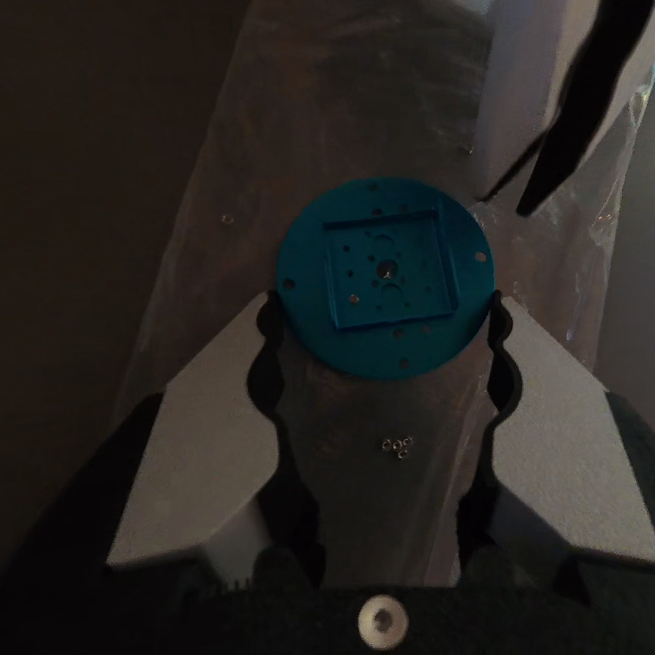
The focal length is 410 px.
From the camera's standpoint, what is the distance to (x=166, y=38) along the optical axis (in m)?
0.166

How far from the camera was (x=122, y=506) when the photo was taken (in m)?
0.072

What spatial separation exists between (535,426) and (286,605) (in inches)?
2.12

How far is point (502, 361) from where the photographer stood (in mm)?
96

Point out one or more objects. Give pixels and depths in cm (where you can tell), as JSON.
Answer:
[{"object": "clear plastic bag", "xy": [356, 69]}, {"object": "teal round plate", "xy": [380, 277], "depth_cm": 14.8}]

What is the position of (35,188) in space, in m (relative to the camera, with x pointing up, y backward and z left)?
(0.045, -0.154, 0.093)

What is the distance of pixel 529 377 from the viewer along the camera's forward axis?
0.088 m

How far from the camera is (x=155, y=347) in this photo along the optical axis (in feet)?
0.495

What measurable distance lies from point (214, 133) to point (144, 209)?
0.125 feet

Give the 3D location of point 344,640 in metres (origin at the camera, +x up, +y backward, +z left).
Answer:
(-0.037, -0.047, -0.002)

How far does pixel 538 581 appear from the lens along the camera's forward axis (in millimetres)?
62

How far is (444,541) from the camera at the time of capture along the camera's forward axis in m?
0.151

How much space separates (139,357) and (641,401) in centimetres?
20.7

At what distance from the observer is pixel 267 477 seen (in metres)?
0.073
